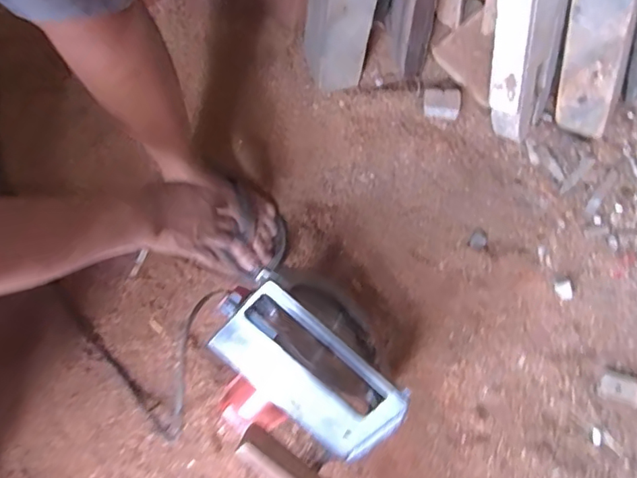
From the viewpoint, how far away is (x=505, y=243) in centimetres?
82.9

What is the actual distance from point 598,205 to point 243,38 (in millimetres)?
719

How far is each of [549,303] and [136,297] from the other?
2.150 ft

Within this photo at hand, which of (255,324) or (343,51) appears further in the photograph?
(343,51)

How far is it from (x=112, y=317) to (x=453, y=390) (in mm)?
545

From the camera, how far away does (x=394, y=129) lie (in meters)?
0.902

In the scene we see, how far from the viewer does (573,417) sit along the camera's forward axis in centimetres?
75.5

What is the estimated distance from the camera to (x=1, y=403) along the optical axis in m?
0.861

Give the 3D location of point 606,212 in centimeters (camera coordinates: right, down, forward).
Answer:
(46.5, -4.4, 82.2)

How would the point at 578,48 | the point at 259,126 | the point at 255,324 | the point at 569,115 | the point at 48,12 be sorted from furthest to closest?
1. the point at 259,126
2. the point at 569,115
3. the point at 578,48
4. the point at 255,324
5. the point at 48,12

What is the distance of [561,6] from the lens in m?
0.744

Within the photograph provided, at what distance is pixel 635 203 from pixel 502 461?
0.456 meters

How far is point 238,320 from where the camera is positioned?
66.1 cm

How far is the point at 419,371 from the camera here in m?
0.787

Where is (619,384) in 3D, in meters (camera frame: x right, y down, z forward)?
(0.443, 0.214, 0.750)

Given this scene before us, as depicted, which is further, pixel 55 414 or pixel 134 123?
pixel 55 414

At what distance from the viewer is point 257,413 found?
2.355 feet

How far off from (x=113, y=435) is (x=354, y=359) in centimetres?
40.2

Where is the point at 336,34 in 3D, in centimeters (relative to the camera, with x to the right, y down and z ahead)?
(3.0, -33.0, 85.2)

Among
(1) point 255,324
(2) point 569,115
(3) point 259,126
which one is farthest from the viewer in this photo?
(3) point 259,126

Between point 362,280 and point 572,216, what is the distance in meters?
0.356

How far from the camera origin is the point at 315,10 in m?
0.853

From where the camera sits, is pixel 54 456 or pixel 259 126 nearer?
pixel 54 456
